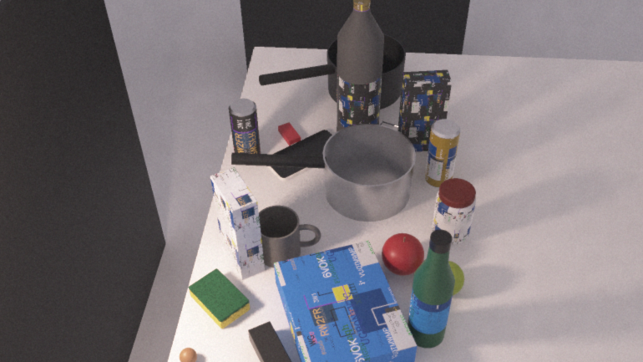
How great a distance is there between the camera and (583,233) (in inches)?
50.40

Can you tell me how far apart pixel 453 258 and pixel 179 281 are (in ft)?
3.862

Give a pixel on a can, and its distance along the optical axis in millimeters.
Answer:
(245, 126), 1341 millimeters

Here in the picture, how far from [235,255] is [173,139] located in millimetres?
1561

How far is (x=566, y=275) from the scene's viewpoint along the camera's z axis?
1.214 meters

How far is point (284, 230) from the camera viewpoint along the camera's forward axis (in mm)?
1272

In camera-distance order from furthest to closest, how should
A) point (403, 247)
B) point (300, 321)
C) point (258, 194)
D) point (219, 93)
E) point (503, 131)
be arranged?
1. point (219, 93)
2. point (503, 131)
3. point (258, 194)
4. point (403, 247)
5. point (300, 321)

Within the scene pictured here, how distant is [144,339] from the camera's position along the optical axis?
2044 millimetres

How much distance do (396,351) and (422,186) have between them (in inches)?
16.17

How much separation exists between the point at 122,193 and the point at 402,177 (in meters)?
0.915

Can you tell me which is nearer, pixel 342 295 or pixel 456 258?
pixel 342 295

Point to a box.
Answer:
(343, 316)

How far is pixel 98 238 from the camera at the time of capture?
67.70 inches

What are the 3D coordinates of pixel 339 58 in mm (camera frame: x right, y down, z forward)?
(34, -231, 1336)

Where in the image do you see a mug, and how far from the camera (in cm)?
[281, 226], 126.7 cm

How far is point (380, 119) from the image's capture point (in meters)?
1.514

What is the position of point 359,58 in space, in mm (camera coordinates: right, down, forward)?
(70, -227, 1304)

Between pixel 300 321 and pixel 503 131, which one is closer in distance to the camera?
pixel 300 321

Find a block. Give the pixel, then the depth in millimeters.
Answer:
(271, 354), 1074 millimeters

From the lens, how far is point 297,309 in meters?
1.103

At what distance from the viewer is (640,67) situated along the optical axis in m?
1.635
